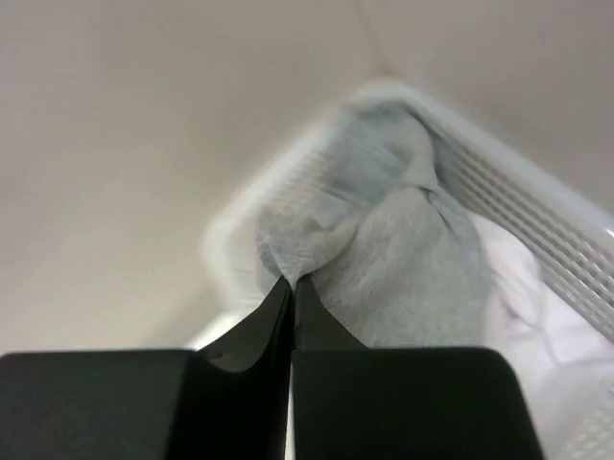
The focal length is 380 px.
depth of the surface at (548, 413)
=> 11.8 in
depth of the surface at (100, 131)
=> 10.8 in
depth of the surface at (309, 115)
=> 14.4 in
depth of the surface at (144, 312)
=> 17.1 in
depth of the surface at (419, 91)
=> 14.1 in
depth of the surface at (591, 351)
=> 11.8 in
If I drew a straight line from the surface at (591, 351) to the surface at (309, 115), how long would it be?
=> 12.4 in
